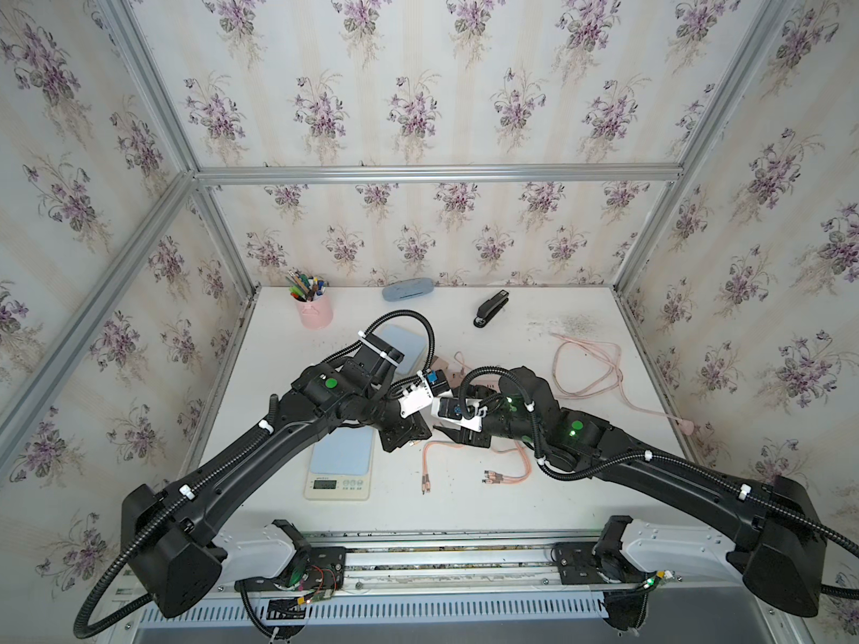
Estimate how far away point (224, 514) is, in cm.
42.7
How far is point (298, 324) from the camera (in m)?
1.116
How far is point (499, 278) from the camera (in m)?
1.244
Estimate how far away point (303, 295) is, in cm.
106.2
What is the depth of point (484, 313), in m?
1.100
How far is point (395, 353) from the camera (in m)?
0.585
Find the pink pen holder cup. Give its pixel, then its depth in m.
(318, 314), 1.055 m
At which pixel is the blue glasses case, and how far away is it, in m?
(408, 288), 1.181 m
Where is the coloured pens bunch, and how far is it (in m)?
(306, 289), 1.073 m
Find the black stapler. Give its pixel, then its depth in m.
(487, 310), 1.104 m
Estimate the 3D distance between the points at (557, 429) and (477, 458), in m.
0.349
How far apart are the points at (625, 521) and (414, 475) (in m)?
0.409
